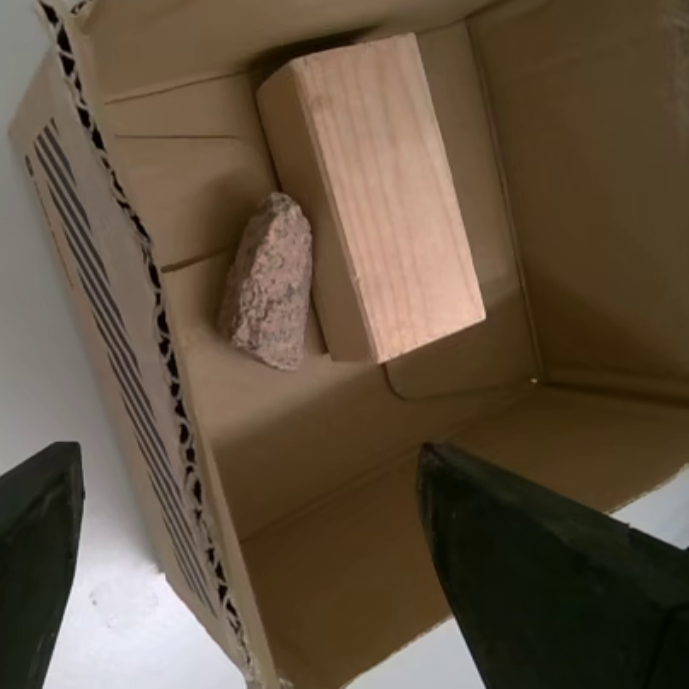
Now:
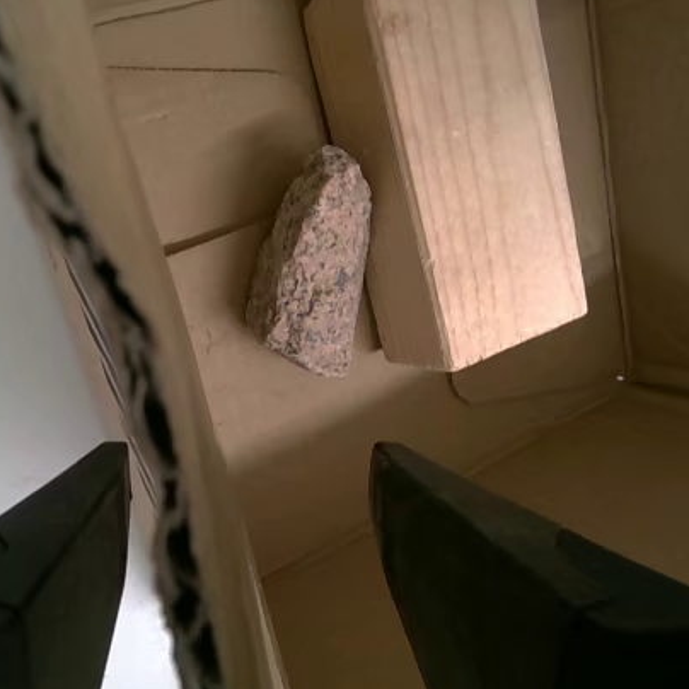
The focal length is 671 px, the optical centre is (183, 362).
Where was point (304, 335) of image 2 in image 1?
[261, 335]
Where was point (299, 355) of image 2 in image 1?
[258, 351]
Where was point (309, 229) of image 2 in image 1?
[262, 253]
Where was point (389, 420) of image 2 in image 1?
[338, 411]
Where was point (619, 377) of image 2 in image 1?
[534, 380]
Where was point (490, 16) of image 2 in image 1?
[393, 96]
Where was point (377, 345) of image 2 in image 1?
[325, 349]
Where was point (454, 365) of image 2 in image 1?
[380, 358]
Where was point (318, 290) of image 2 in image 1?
[270, 300]
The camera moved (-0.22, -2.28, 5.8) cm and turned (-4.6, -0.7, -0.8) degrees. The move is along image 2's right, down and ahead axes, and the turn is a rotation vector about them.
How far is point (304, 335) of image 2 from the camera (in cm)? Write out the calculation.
Match in image 1: (261, 335)
Lens distortion: small
Corrected for the turn = (261, 335) rotated by (4.6, 0.7, 0.8) degrees = (271, 282)
Parallax in y = 282 - 335 = -53 px
Pixels from centre = 282 - 362 = -80 px
Depth = (focal length * move down - pixels from centre * move ahead) / parallax = (671 * (-2.28) - (-80) * 5.8) / (-53) = (-1529.88 - (-464)) / (-53) = -1065.88 / (-53) = 20.1 cm
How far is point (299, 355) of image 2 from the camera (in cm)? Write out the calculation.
Match in image 1: (258, 351)
Lens distortion: small
Corrected for the turn = (258, 351) rotated by (4.6, 0.7, 0.8) degrees = (267, 298)
Parallax in y = 298 - 355 = -57 px
Pixels from centre = 298 - 362 = -64 px
Depth = (focal length * move down - pixels from centre * move ahead) / parallax = (671 * (-2.28) - (-64) * 5.8) / (-57) = (-1529.88 - (-371.2)) / (-57) = -1158.68 / (-57) = 20.3 cm
